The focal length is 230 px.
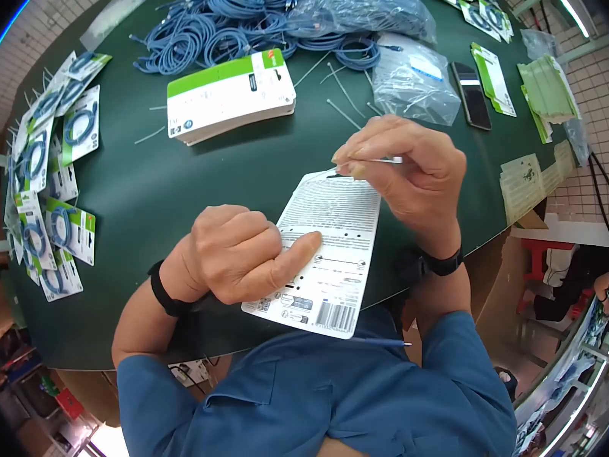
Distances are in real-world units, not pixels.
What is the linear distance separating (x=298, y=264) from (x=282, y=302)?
33mm

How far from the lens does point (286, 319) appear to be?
16.6 centimetres

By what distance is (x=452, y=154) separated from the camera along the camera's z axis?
5.35 inches

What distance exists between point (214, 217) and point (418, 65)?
1.275 feet

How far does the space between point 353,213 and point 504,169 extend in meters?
0.434

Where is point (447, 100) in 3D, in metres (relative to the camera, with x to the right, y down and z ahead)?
(0.229, -0.206, 0.282)

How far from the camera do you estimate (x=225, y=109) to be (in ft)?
0.895

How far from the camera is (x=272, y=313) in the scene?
17.3 centimetres

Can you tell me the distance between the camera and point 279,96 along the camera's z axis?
27.6cm

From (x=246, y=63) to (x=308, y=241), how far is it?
0.281 metres

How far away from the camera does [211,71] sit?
0.881ft

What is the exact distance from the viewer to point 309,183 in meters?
0.263

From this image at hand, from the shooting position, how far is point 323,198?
0.231m

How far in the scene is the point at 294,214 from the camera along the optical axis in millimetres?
232

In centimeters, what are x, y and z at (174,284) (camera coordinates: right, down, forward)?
(-14.2, 6.2, 22.2)

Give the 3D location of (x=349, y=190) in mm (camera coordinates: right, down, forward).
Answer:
(44, -38, 229)
